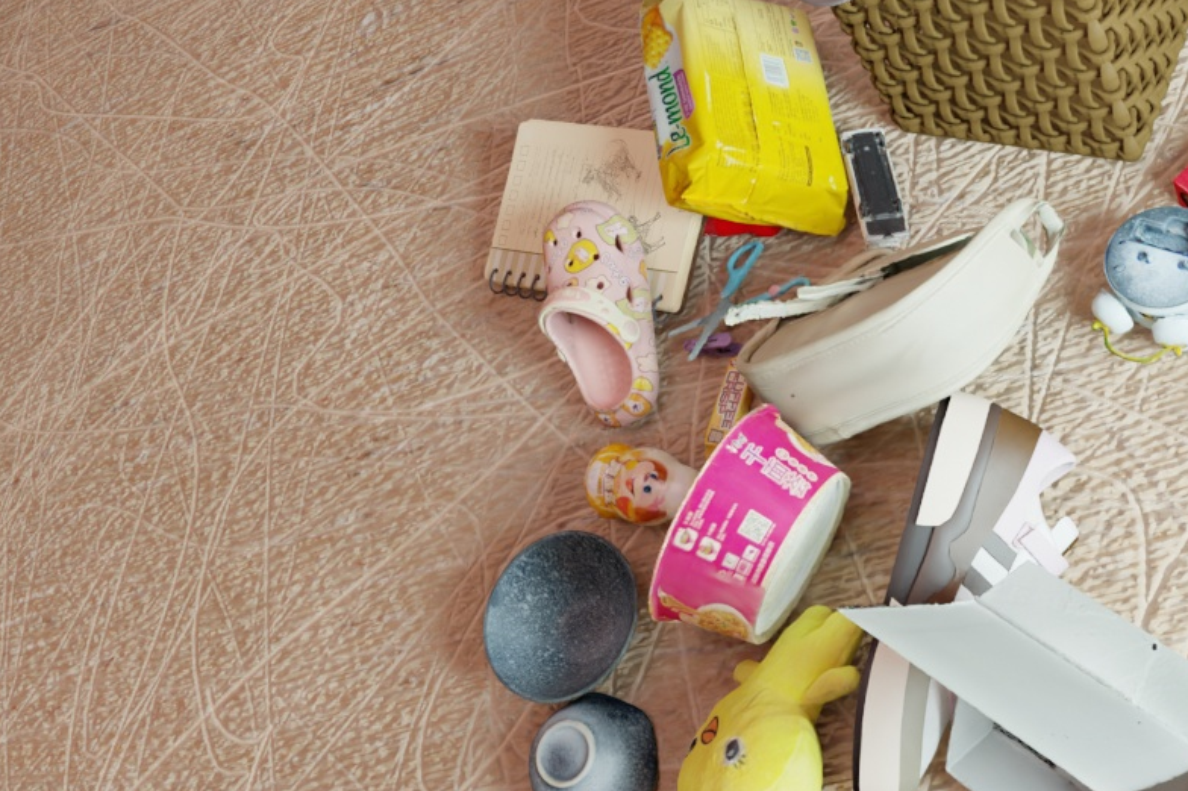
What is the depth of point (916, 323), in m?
0.948
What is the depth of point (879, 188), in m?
1.133
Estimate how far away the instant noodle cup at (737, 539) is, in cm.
100.3
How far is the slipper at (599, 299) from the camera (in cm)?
116.1
